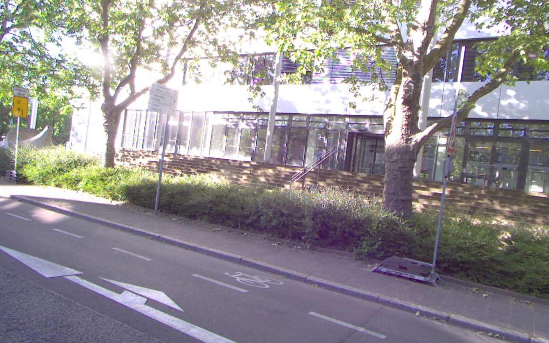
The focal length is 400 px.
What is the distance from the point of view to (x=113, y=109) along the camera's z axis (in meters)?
13.9

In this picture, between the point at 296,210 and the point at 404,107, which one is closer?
the point at 404,107

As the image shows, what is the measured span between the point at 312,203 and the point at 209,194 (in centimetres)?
326

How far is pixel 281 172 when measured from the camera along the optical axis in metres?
18.9

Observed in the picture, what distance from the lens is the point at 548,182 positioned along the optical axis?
20.0 metres

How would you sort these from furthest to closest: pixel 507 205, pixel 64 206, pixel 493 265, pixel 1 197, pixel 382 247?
pixel 507 205
pixel 1 197
pixel 64 206
pixel 382 247
pixel 493 265

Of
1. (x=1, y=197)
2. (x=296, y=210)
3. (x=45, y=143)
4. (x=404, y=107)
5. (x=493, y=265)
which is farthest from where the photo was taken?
(x=45, y=143)

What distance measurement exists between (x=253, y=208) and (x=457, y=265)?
4723 millimetres

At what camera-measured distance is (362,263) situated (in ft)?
26.4

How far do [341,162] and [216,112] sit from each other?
992 cm

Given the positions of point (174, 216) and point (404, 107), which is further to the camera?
point (174, 216)

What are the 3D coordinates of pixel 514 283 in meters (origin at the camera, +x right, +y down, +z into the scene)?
(4.21, 1.89, 6.94)

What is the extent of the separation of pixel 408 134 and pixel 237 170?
12245 millimetres

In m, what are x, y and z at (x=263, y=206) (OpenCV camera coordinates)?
(-0.27, 0.83, 9.72)

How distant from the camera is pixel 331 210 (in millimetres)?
8810

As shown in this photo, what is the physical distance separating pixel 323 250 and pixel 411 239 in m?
1.87

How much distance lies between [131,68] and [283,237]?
1020 centimetres

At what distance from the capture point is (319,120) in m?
24.8

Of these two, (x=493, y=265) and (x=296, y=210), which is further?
(x=296, y=210)

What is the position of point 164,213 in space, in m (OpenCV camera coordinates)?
(-3.17, 1.16, 11.47)

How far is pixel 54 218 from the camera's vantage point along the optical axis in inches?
373

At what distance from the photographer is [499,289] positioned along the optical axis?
698 cm

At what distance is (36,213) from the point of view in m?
9.78
